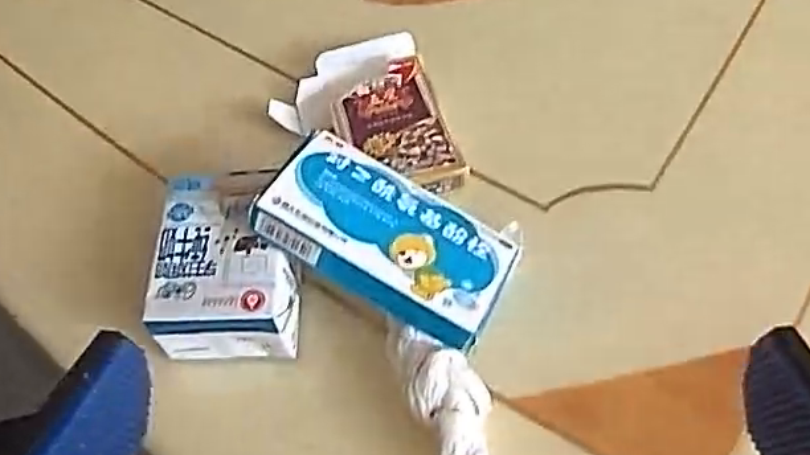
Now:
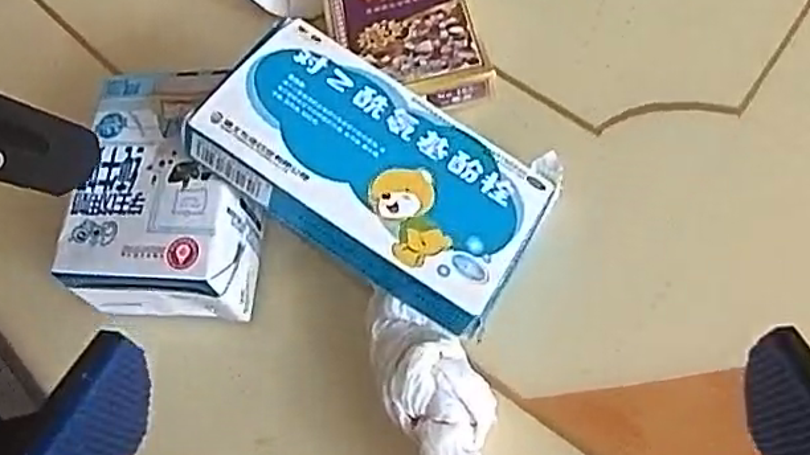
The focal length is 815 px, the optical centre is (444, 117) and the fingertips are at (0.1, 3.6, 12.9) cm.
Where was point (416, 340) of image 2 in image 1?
[432, 351]
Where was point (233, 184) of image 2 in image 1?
[288, 250]
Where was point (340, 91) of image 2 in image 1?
[362, 182]
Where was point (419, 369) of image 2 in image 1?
[436, 372]
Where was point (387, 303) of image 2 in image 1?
[404, 331]
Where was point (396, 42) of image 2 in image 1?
[392, 149]
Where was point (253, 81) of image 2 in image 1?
[299, 175]
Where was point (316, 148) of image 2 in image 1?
[351, 221]
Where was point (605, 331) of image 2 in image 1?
[565, 347]
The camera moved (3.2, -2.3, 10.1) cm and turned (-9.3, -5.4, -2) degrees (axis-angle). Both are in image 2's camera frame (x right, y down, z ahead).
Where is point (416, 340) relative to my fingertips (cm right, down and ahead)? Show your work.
Same point in image 1: (432, 351)
Lens distortion: small
Corrected for the turn = (432, 351) rotated by (9.3, 5.4, 2) degrees = (503, 214)
Parallax in y = 214 − 340 = -126 px
Pixels from centre = 214 − 117 = 97 px
Depth = (focal length × move down − pixels from centre × move ahead) / parallax = (815 × (-2.3) − 97 × 10.1) / (-126) = (-1874.5 − 979.7) / (-126) = -2854.2 / (-126) = 22.7 cm
Right of the camera = (x − centre x) × depth / focal length = (416 − 444) × 22.7 / 815 = -0.8 cm
Down from the camera = (y − centre y) × depth / focal length = (340 − 117) × 22.7 / 815 = 6.2 cm
From the fingertips = (right, down, depth) − fingertips = (-0.8, 6.2, 22.7) − (0.1, 3.6, 12.9) = (-0.9, 2.6, 9.8) cm
If I closed now, would that point be between the fingertips? no
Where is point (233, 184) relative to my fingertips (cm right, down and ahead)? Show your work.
Same point in image 1: (288, 250)
Lens distortion: small
Corrected for the turn = (288, 250) rotated by (9.3, 5.4, 2) degrees = (366, 112)
Parallax in x = 366 − 233 = 133 px
Pixels from centre = 366 − 444 = -78 px
Depth = (focal length × move right − pixels from centre × move ahead) / parallax = (815 × 3.2 − (-78) × 10.1) / 133 = (2608 − (-787.8)) / 133 = 3395.8 / 133 = 25.5 cm
Right of the camera ≈ -6.8 cm
Down from the camera ≈ 2.1 cm
From the fingertips = (right, down, depth) − fingertips = (-6.8, 2.1, 25.5) − (0.1, 3.6, 12.9) = (-6.9, -1.5, 12.6) cm
If I closed now, would that point be between the fingertips? no
